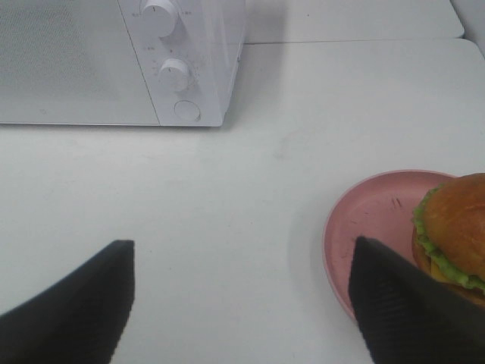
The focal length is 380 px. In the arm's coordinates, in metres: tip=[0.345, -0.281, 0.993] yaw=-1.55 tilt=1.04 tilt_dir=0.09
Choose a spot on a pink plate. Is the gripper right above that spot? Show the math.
Pink plate: pixel (371, 228)
Going straight down, the gripper lands: below the picture
Offset right in the picture ≈ 0.120 m
Offset up in the picture ≈ 0.152 m
Picture right, in the arm's axes = (cos(yaw), sin(yaw)) = (cos(-1.55), sin(-1.55)) = (0.021, -1.000)
Picture up, in the arm's axes = (-sin(yaw), cos(yaw)) = (1.000, 0.021)
Move = offset right × picture right + offset up × picture up = 0.120 × (0.021, -1.000) + 0.152 × (1.000, 0.021) = (0.155, -0.117) m
Goal = tip + move = (0.345, -0.281) + (0.155, -0.117) = (0.500, -0.398) m
Length of the move = √(0.155² + (-0.117)²) = 0.194 m
Lined up (within 0.02 m)? 0.194 ≥ 0.02, so no
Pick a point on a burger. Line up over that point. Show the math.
Burger: pixel (455, 228)
Going straight down, the gripper lands: below the picture
Offset right in the picture ≈ 0.159 m
Offset up in the picture ≈ 0.102 m
Picture right, in the arm's axes = (cos(yaw), sin(yaw)) = (cos(-1.55), sin(-1.55)) = (0.021, -1.000)
Picture up, in the arm's axes = (-sin(yaw), cos(yaw)) = (1.000, 0.021)
Move = offset right × picture right + offset up × picture up = 0.159 × (0.021, -1.000) + 0.102 × (1.000, 0.021) = (0.105, -0.157) m
Goal = tip + move = (0.345, -0.281) + (0.105, -0.157) = (0.450, -0.438) m
Length of the move = √(0.105² + (-0.157)²) = 0.189 m
Already lined up (within 0.02 m)? 0.189 ≥ 0.02, so no
